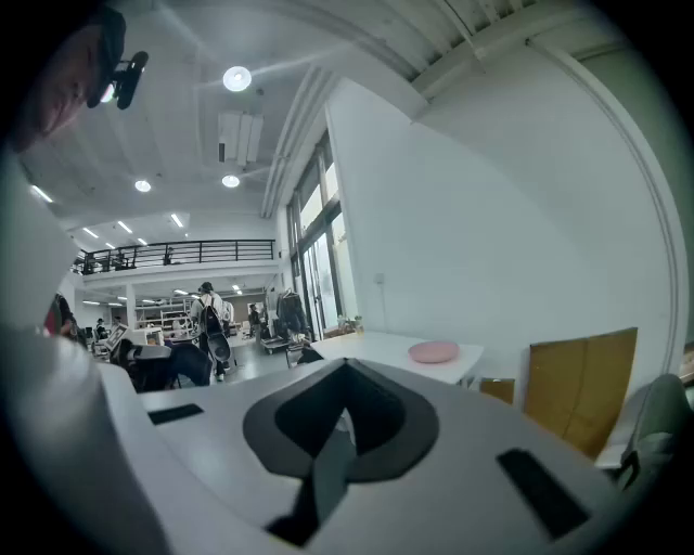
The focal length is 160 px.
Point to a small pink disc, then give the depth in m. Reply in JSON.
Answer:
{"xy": [434, 351], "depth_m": 0.727}

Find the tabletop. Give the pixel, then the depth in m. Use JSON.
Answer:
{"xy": [369, 345], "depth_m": 1.118}

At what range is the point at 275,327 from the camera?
14.550 feet

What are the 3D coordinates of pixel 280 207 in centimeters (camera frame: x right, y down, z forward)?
(-238.8, -246.9, 523.9)

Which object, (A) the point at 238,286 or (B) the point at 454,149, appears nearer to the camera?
(B) the point at 454,149

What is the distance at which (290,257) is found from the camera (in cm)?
512.1

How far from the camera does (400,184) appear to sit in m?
1.16

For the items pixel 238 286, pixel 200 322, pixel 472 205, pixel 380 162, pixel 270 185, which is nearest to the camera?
pixel 472 205

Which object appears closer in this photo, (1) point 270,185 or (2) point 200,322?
(2) point 200,322

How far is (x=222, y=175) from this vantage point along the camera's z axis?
12.678 feet

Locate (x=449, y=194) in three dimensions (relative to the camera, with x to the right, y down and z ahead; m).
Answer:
(0.631, -0.520, 0.859)

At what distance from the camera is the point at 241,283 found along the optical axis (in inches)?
209.75

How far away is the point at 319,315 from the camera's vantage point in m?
3.51

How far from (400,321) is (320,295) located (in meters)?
2.34

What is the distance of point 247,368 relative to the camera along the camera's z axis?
8.965 ft

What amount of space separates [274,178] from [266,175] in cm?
72.5

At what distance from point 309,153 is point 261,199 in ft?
9.99

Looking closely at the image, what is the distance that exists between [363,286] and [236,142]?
4.93m

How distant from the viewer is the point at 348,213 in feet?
5.88
